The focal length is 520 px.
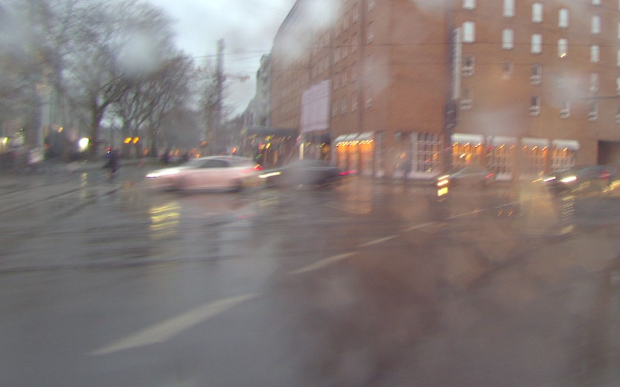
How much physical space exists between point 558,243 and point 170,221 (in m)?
7.42

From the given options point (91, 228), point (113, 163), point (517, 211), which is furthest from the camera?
point (113, 163)

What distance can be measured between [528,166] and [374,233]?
143 feet

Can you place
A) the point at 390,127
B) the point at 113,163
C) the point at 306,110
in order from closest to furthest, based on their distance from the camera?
the point at 113,163 → the point at 390,127 → the point at 306,110

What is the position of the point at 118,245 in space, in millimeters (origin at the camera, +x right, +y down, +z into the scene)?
(-2720, 708, 8018)

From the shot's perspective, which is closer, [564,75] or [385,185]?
[385,185]

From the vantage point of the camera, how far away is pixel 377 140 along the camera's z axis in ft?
143

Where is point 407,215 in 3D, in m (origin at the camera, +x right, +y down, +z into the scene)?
(2.38, 0.53, 12.43)

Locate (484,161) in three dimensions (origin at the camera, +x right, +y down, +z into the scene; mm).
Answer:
(15405, -2700, 44132)

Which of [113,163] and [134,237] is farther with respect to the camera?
[113,163]

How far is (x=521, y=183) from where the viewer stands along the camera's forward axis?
151 ft

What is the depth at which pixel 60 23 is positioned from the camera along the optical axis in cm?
5061

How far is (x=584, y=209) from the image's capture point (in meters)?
23.3

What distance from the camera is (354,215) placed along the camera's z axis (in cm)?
1232

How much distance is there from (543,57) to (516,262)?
44.6 meters

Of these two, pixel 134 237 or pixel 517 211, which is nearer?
pixel 134 237

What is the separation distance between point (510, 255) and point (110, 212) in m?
8.59

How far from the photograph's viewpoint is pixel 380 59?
138 feet

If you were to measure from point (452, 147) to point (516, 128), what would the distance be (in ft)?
23.5

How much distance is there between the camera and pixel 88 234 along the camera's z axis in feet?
30.1

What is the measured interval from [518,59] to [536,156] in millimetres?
8851

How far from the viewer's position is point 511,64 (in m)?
44.5

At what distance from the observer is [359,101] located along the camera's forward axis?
47124 mm
